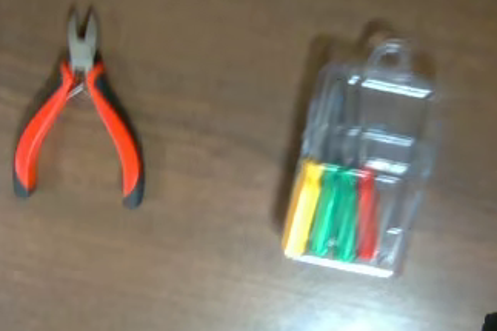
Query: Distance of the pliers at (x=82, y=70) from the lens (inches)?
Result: Approx. 10.9 in
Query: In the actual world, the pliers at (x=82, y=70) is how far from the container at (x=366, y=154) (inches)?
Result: Approx. 6.6 in
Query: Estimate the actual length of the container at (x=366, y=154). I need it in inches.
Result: Approx. 5.2 in
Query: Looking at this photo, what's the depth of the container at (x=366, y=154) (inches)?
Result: Approx. 11.2 in
